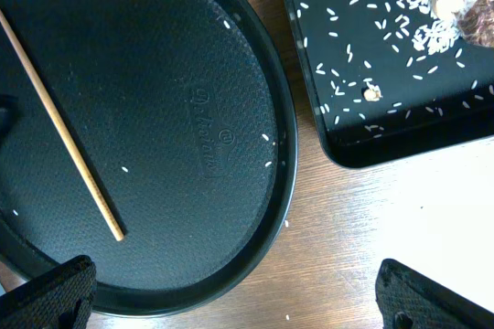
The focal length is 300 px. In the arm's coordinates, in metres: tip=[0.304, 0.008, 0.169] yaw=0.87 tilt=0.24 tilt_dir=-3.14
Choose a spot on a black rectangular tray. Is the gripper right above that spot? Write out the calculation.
Black rectangular tray: at (431, 123)
Where the gripper would land: (265, 155)
Error right in the image ≈ 0.130 m
Error up in the image ≈ 0.032 m
Image right, in the arm's axes = (cos(yaw), sin(yaw)) = (cos(0.87), sin(0.87)) = (0.645, 0.764)
Image up, in the arm's axes = (-sin(yaw), cos(yaw)) = (-0.764, 0.645)
Move = error right × image right + error up × image up = 0.130 × (0.645, 0.764) + 0.032 × (-0.764, 0.645) = (0.059, 0.120) m
Target = tip + move = (0.304, 0.008) + (0.059, 0.120) = (0.363, 0.128) m
Length of the move = √(0.059² + 0.120²) = 0.134 m
Lined up (within 0.02 m)? 0.134 ≥ 0.02, so no
